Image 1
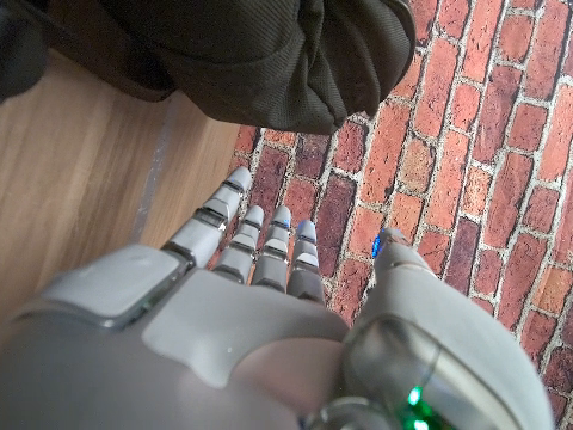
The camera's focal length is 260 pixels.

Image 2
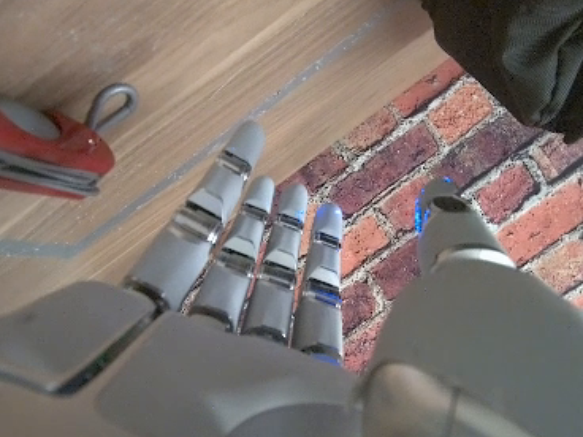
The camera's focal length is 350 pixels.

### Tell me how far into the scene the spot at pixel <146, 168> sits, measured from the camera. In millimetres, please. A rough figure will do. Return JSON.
{"estimate_mm": 288}

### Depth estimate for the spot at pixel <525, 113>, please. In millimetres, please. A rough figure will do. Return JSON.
{"estimate_mm": 265}

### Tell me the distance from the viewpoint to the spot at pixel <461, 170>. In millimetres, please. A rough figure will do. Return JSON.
{"estimate_mm": 564}

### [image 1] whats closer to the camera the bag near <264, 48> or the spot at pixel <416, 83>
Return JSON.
{"estimate": "bag near <264, 48>"}

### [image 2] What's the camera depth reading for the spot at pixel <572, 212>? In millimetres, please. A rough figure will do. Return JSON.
{"estimate_mm": 537}

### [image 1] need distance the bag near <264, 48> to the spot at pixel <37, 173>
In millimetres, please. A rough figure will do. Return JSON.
{"estimate_mm": 124}

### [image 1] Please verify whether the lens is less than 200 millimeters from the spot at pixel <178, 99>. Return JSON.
{"estimate": false}

